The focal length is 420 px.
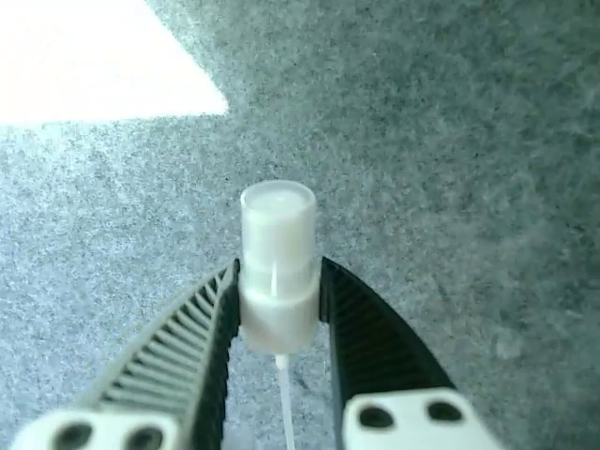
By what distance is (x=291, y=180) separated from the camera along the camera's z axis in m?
0.225

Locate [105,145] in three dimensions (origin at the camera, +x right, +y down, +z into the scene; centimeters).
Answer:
(-11.2, -4.7, 24.5)

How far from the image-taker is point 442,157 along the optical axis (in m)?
0.207

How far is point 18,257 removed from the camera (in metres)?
0.270

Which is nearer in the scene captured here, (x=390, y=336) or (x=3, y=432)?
(x=390, y=336)

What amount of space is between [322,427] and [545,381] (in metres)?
0.119

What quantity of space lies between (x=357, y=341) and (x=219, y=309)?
0.117 ft

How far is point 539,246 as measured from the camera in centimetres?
20.3

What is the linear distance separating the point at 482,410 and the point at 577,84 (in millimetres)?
165

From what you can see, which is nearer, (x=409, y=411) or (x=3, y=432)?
(x=409, y=411)

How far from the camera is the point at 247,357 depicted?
0.805 feet

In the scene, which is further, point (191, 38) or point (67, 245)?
point (67, 245)

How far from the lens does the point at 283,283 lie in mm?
115

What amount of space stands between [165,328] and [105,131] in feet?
0.593

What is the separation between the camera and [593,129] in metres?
0.192

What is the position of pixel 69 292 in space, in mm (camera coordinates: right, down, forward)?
(-143, 40, 265)

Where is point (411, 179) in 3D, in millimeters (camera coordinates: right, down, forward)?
(56, -24, 212)

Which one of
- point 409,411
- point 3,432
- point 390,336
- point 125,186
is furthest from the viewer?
point 3,432

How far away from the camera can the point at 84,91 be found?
24.3 cm

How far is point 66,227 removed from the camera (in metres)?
0.259

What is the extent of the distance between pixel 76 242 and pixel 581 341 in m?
0.282

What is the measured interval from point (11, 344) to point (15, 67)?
0.177 metres

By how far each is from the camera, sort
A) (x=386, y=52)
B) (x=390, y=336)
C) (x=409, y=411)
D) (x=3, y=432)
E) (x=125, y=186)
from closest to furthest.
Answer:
(x=409, y=411) → (x=390, y=336) → (x=386, y=52) → (x=125, y=186) → (x=3, y=432)
